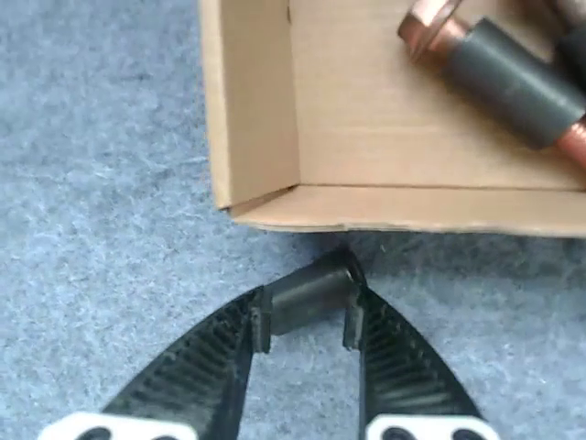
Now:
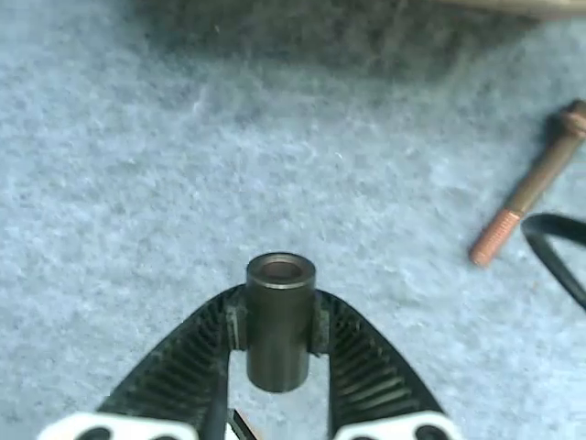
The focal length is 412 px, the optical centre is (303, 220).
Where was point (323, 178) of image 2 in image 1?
[522, 405]
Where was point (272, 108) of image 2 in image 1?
[451, 328]
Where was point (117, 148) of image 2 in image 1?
[285, 369]
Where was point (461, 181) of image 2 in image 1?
out of view
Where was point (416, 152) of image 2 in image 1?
out of view
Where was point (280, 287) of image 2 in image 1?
moved
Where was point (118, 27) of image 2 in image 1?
[290, 258]
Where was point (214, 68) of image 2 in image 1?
[384, 290]
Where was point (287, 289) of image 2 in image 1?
moved
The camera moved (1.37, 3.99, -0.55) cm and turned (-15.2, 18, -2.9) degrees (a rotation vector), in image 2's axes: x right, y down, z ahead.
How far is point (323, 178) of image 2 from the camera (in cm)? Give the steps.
Match in image 1: (522, 405)
Lens distortion: small
With the camera's turn undone = (522, 405) rotated by (15.2, -18, 2.9) degrees = (360, 279)
Parallax in y = 279 - 178 = 101 px
Pixels from centre = 279 - 220 = 59 px
Depth = (focal length · move down - pixels from centre · move ahead) / parallax = (412 · 3.99 - 59 · (-0.55)) / 101 = (1643.88 - (-32.45)) / 101 = 1676.33 / 101 = 16.6 cm
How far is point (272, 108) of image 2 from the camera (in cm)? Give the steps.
Match in image 1: (451, 328)
Lens distortion: small
With the camera's turn undone = (451, 328) rotated by (15.2, -18, 2.9) degrees = (310, 216)
Parallax in y = 216 - 108 = 108 px
Pixels from centre = 216 - 220 = -4 px
Depth = (focal length · move down - pixels from centre · move ahead) / parallax = (412 · 3.99 - (-4) · (-0.55)) / 108 = (1643.88 - 2.2) / 108 = 1641.68 / 108 = 15.2 cm
